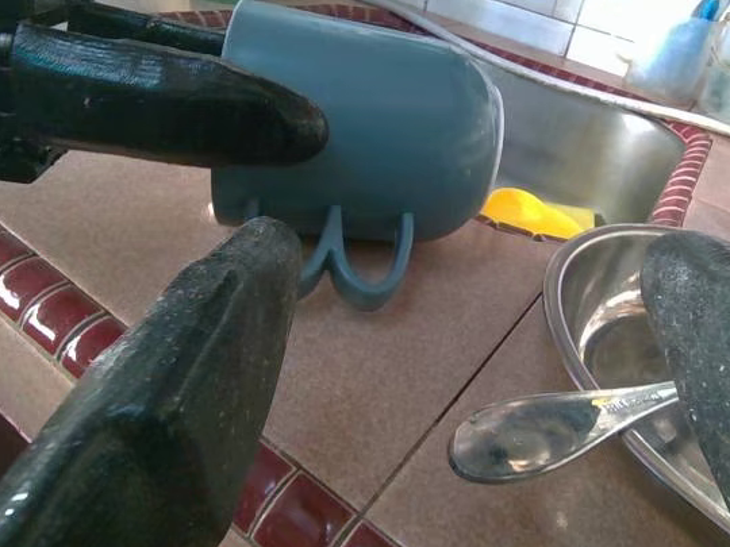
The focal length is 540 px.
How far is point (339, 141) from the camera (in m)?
0.168
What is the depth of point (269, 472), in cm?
12.9
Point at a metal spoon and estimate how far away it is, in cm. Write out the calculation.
Location: (549, 427)
Edges: (556, 394), (570, 461)
Size in the image = √((570 − 556)² + (461 − 394)²) = 68 px
Actual size ≈ 1.3 cm
Depth = focal length × actual size / size in the image = 540 × 1.3 / 68 = 10.3 cm
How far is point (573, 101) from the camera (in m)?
0.533
